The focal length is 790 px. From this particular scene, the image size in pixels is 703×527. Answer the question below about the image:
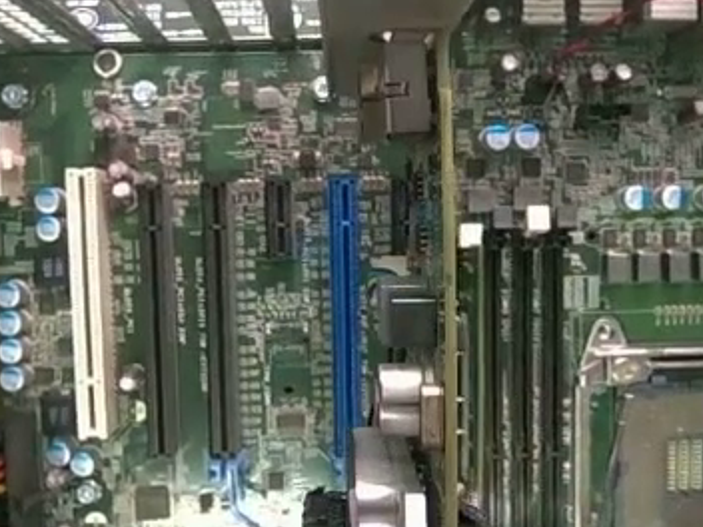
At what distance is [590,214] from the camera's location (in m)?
0.263

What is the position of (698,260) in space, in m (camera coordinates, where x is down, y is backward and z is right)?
(-0.001, -0.259, 0.114)

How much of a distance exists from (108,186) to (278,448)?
4.04 inches

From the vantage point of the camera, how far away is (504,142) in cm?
25.2

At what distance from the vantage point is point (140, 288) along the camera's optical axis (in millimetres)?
258

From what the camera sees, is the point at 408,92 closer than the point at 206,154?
Yes

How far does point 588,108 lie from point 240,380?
0.469 ft

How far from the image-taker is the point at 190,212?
25.9cm

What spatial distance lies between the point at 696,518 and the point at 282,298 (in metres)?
0.161

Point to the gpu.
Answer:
[444, 390]

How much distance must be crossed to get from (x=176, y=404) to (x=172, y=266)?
0.150ft

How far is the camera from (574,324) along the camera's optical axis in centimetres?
26.5

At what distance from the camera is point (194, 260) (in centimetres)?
25.9

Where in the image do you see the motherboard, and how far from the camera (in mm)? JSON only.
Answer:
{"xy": [670, 270], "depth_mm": 259}

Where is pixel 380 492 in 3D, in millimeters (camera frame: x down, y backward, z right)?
(35, -121, 4)

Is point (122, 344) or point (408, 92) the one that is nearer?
point (408, 92)

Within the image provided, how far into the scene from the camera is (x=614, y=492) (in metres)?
0.267

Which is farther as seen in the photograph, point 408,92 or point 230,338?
point 230,338

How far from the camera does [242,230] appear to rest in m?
0.259
